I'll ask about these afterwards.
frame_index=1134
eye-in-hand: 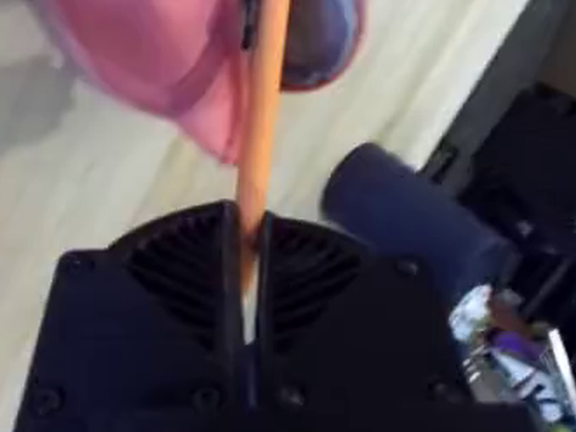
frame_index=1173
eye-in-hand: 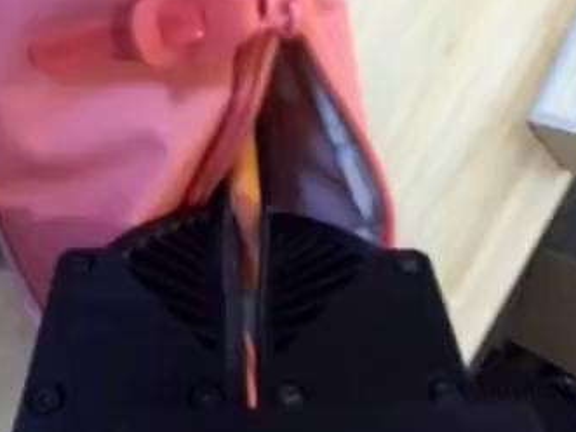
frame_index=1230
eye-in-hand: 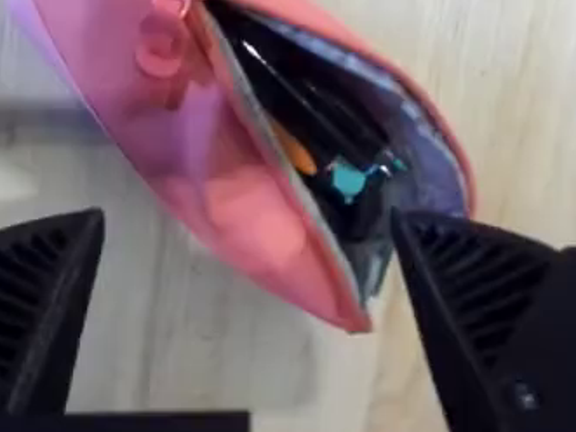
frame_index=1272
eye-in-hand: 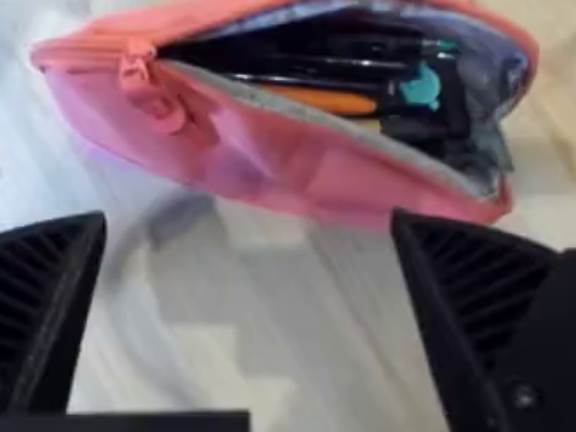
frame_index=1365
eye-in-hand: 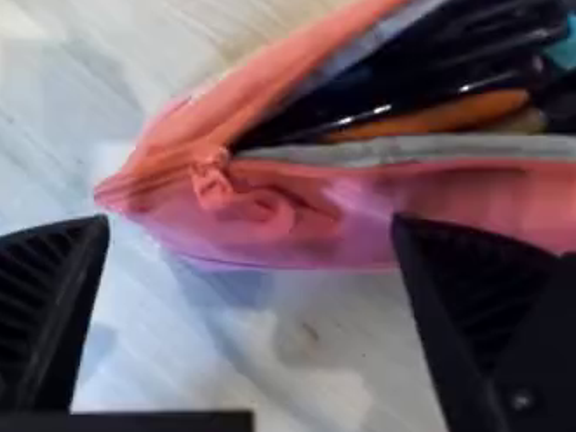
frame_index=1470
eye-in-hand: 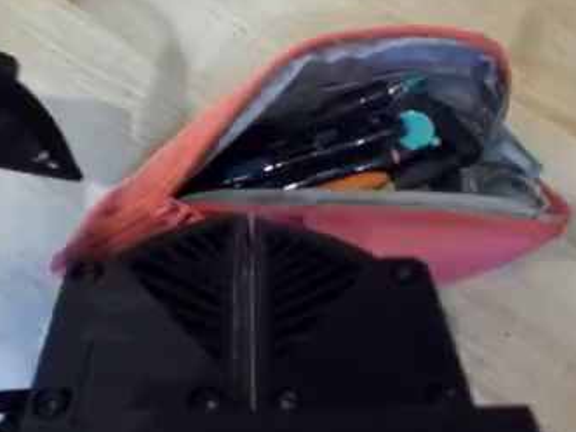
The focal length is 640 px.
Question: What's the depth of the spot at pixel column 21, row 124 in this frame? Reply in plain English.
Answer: Seen from the camera, the spot at pixel column 21, row 124 lies at a depth of 9.2in.

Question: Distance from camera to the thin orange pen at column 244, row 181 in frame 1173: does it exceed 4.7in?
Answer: yep

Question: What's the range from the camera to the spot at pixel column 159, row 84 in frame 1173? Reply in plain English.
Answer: The z-distance from the camera to the spot at pixel column 159, row 84 in frame 1173 is 7.1in.

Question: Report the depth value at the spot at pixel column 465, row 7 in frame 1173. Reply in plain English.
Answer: Along the camera's viewing axis, the spot at pixel column 465, row 7 in frame 1173 is 14.5in out.

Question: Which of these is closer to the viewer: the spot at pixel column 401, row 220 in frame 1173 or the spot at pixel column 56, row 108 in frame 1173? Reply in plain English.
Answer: Between the spot at pixel column 401, row 220 in frame 1173 and the spot at pixel column 56, row 108 in frame 1173, the one that comes first in depth is the spot at pixel column 56, row 108 in frame 1173.

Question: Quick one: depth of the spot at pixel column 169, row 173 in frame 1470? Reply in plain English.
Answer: From the lens, the spot at pixel column 169, row 173 in frame 1470 is about 9.8in away.

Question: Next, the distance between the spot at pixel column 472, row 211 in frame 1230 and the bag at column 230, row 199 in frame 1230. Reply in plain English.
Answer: The Euclidean distance from the spot at pixel column 472, row 211 in frame 1230 to the bag at column 230, row 199 in frame 1230 measures 4.1in.

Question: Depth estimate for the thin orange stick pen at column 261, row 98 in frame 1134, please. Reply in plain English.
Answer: From where the picture was taken, the thin orange stick pen at column 261, row 98 in frame 1134 is about 7.1in away.

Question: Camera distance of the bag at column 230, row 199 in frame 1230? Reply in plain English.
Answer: Along the camera's viewing axis, the bag at column 230, row 199 in frame 1230 is 10.3in out.

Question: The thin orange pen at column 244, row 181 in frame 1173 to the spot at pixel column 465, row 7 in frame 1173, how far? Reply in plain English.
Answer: Going straight from the thin orange pen at column 244, row 181 in frame 1173 to the spot at pixel column 465, row 7 in frame 1173 covers 9.6in.

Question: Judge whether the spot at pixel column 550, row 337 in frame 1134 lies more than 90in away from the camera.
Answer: nope

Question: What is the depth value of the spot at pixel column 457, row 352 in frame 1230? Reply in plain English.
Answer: The spot at pixel column 457, row 352 in frame 1230 sits 6.3in from the camera.

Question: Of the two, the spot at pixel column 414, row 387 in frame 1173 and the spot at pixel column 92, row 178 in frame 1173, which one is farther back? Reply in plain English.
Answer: Of the spot at pixel column 414, row 387 in frame 1173 and the spot at pixel column 92, row 178 in frame 1173, the one farther from the camera is the spot at pixel column 92, row 178 in frame 1173.

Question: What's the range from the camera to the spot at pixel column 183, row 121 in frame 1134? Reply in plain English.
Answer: The spot at pixel column 183, row 121 in frame 1134 has a depth from the camera of 9.2in.

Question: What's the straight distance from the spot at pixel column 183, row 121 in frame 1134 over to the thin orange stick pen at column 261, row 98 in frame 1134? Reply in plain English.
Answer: In the real scene, the spot at pixel column 183, row 121 in frame 1134 and the thin orange stick pen at column 261, row 98 in frame 1134 are separated by 2.5in, point to point.

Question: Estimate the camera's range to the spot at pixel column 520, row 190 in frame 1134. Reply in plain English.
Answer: In camera coordinates, the spot at pixel column 520, row 190 in frame 1134 has a depth of 112.1in.

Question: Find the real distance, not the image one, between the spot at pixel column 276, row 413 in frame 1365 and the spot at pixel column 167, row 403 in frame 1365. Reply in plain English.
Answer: The real-world distance between the spot at pixel column 276, row 413 in frame 1365 and the spot at pixel column 167, row 403 in frame 1365 is approximately 2.2in.

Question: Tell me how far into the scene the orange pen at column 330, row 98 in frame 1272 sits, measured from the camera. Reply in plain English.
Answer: The orange pen at column 330, row 98 in frame 1272 appears at a camera distance of 11.7in.

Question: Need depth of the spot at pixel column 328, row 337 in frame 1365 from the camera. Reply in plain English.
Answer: The estimated depth of the spot at pixel column 328, row 337 in frame 1365 from the camera is 11.9in.

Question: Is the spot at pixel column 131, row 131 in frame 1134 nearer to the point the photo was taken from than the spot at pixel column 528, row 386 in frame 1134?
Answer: yep

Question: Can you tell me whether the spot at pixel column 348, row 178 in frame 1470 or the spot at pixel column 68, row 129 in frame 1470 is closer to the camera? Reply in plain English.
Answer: Between the spot at pixel column 348, row 178 in frame 1470 and the spot at pixel column 68, row 129 in frame 1470, the one that comes first in depth is the spot at pixel column 348, row 178 in frame 1470.

